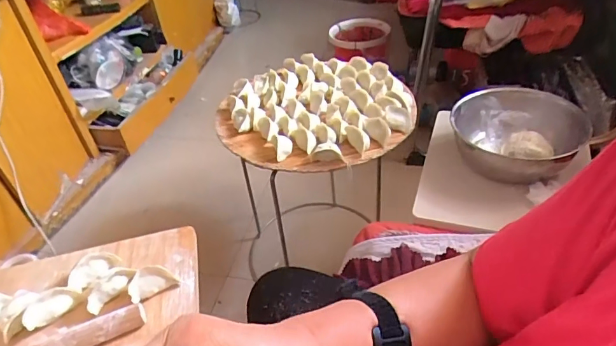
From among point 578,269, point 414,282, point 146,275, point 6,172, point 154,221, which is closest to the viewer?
point 578,269

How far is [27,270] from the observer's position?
1.934 ft

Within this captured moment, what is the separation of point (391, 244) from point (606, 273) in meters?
0.478

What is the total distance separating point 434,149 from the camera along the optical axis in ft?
2.944

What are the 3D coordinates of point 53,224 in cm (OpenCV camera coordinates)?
(-77.5, 15.8, 134.6)

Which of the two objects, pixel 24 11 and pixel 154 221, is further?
pixel 154 221

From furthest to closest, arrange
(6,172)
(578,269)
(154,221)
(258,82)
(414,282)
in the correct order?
1. (154,221)
2. (6,172)
3. (258,82)
4. (414,282)
5. (578,269)

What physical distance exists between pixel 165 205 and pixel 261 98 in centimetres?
64.2

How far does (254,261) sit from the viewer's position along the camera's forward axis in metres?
1.239

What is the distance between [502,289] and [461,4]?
44.46 inches

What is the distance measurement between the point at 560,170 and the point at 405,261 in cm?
33.2

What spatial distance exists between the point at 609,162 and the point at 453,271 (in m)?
0.159

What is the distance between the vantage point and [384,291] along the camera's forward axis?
35.1 centimetres

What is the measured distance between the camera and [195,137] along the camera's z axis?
169.9cm

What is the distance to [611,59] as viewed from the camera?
122.1 centimetres

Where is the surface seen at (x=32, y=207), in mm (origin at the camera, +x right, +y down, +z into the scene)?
(-807, 101, 1292)

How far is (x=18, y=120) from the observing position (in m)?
1.251

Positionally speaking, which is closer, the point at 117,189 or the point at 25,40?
the point at 25,40

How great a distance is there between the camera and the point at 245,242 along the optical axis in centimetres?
123.2

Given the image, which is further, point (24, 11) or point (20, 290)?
point (24, 11)

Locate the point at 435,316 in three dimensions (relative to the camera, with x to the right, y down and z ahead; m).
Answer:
(0.095, 0.107, 0.330)

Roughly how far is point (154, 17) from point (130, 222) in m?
0.915

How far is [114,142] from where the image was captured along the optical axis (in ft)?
5.094
